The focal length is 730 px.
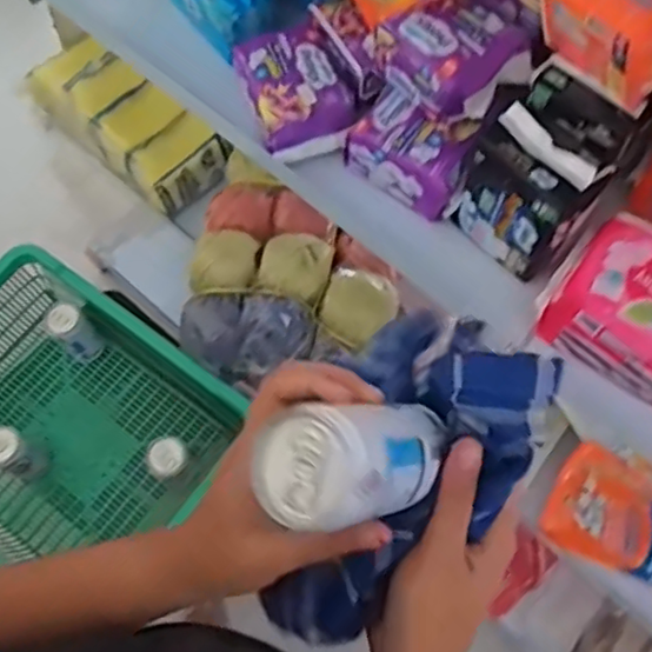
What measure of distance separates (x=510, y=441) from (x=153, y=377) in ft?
2.504

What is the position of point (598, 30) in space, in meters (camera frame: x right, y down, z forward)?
(0.196, -0.213, 0.519)

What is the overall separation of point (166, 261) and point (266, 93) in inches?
22.86

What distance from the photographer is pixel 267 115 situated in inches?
25.14

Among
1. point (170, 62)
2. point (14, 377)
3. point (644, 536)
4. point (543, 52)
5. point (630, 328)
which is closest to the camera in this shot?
point (630, 328)

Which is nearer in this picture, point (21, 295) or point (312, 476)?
point (312, 476)

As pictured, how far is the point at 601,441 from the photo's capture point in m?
0.912

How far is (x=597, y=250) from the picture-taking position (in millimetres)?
563

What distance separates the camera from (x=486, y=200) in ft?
1.940

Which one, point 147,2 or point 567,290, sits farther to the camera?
point 147,2

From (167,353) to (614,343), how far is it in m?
0.661

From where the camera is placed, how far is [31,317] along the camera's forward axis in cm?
105.2

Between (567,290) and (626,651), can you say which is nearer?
(567,290)

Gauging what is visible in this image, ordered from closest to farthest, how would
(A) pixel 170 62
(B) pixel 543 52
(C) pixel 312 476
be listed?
(C) pixel 312 476 < (B) pixel 543 52 < (A) pixel 170 62

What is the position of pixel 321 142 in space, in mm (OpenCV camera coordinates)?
(-4, -167, 662)

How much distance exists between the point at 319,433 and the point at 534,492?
2.278ft

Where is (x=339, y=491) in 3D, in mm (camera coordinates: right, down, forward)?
(5, 66, 294)

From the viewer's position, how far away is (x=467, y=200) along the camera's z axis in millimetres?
608

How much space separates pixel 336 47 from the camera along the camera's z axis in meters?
0.679

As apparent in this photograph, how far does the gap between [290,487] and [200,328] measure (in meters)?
0.618

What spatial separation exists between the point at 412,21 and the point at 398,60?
32 millimetres

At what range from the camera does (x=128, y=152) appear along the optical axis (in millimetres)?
1052

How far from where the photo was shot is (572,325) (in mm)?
574
